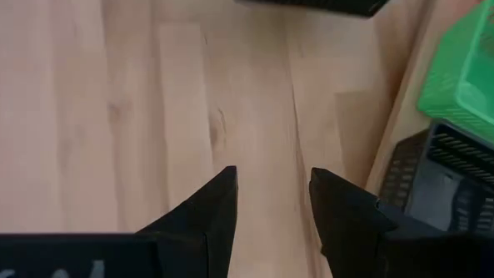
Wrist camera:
To centre the black basket @ column 451, row 180 in the shot, which way should the camera pan, right or left?
Options: left | right
Answer: right
To centre the black basket @ column 451, row 180 in the photo, should the camera be panned left or right?
Options: left | right
Answer: right
The green basket @ column 471, row 93 would linger in the frame longest under a pan in which direction, right or left?
Options: left | right
Answer: right
